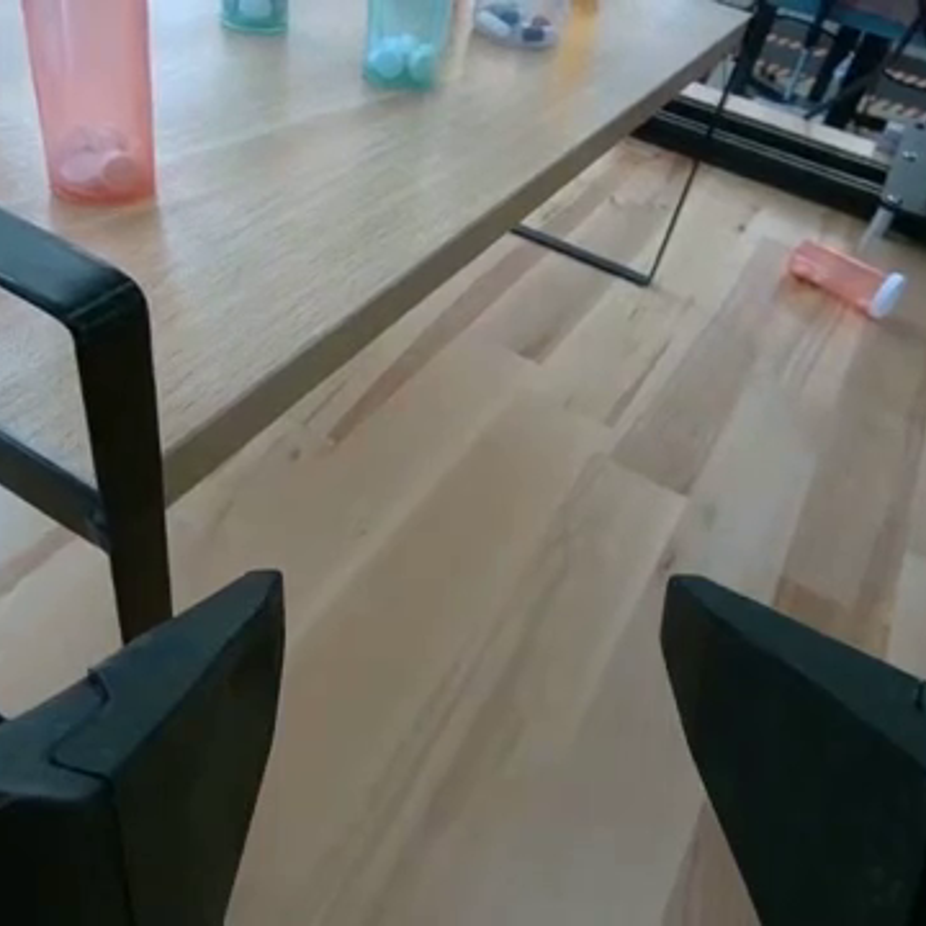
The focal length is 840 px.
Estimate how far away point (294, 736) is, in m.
0.251
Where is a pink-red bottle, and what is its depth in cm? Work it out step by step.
Location: (86, 73)
Endpoints: (38, 103), (151, 98)
Size in the image = sqrt((151 - 38)^2 + (103 - 98)^2) = 113 px
Physical size ≈ 2.3 cm
Depth = focal length * physical size / size in the image = 840 * 2.3 / 113 = 17.1 cm
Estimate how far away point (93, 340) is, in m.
0.099
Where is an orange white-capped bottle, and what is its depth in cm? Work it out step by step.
Location: (868, 286)
Endpoints: (789, 259), (895, 299)
Size in the image = sqrt((895 - 789)^2 + (299 - 259)^2) = 113 px
Physical size ≈ 6.6 cm
Depth = focal length * physical size / size in the image = 840 * 6.6 / 113 = 49.1 cm
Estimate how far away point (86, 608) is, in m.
0.272
